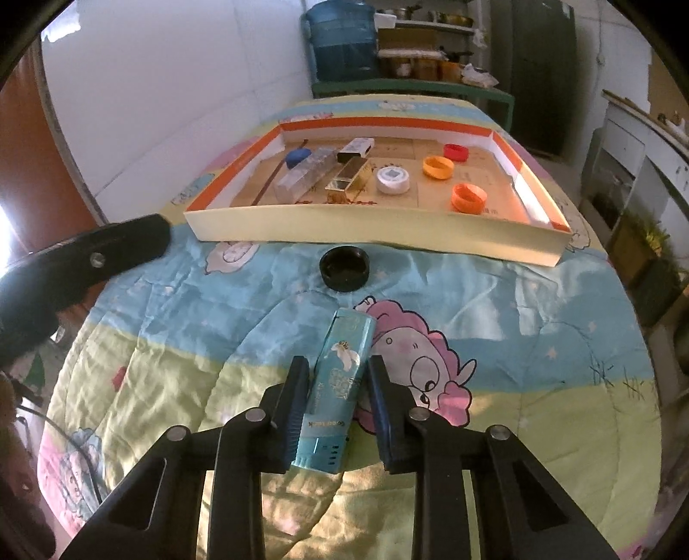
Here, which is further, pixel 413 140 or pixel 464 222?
pixel 413 140

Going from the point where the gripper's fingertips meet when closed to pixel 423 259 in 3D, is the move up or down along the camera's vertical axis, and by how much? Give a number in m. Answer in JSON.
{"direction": "up", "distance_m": 0.060}

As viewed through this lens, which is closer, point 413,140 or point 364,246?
point 364,246

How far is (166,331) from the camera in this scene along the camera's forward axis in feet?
0.501

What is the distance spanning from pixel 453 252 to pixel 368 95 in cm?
63.7

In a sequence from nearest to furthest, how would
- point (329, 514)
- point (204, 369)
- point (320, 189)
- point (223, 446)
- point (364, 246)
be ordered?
point (223, 446) < point (329, 514) < point (204, 369) < point (364, 246) < point (320, 189)

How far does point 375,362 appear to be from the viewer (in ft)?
0.374

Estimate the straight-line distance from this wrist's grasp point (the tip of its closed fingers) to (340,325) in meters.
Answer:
0.022

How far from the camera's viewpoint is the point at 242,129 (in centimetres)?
43.2

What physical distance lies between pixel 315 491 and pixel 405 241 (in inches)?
5.99

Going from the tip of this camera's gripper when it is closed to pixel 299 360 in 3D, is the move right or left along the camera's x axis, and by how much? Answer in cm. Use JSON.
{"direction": "left", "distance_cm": 1.9}

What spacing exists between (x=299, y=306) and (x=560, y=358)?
0.528 ft

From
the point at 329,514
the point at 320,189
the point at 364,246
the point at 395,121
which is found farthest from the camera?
the point at 395,121

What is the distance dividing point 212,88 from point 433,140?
375 mm

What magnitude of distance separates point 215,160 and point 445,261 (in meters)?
0.386

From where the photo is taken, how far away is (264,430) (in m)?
0.071

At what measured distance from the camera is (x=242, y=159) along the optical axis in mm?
251

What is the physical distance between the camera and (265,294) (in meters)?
0.163

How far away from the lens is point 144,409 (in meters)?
0.119

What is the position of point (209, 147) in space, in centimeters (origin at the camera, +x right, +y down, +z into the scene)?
(-21.3, -24.1, 34.8)

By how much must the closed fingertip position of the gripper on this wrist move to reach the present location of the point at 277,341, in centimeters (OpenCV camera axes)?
(-3.5, -1.1, 1.2)

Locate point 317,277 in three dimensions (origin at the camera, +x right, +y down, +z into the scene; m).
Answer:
(-0.014, -0.011, 0.167)

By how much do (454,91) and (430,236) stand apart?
0.983 meters

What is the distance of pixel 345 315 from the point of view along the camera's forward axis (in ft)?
0.440

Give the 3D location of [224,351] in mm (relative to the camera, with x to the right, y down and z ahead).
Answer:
(-66, 32, 140)

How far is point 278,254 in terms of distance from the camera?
7.20 inches

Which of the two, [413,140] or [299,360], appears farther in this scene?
[413,140]
